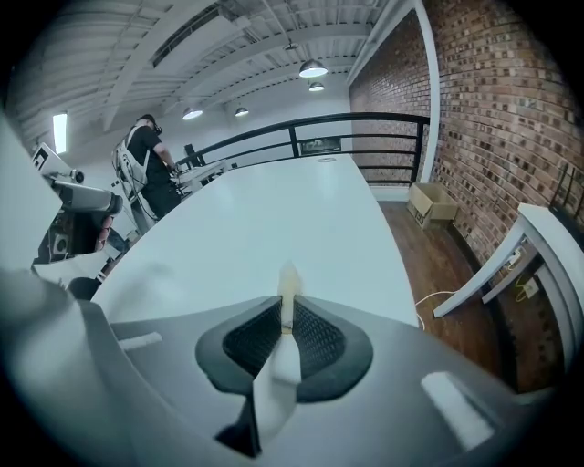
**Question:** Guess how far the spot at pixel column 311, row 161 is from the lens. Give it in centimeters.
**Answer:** The depth is 46.2 cm.

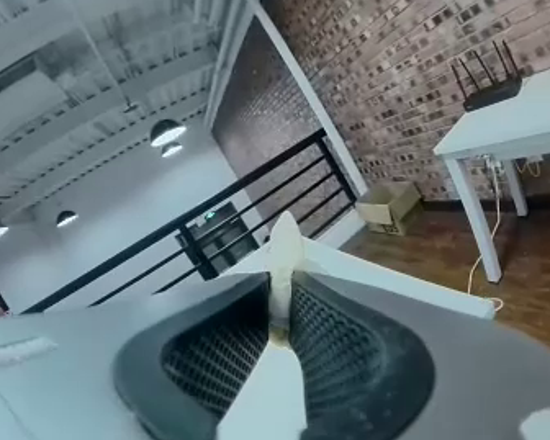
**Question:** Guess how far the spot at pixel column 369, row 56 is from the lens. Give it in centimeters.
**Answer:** The depth is 123.4 cm.

